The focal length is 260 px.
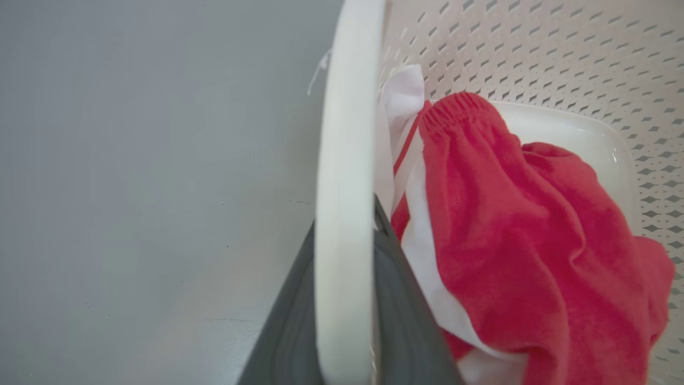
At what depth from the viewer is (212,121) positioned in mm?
217
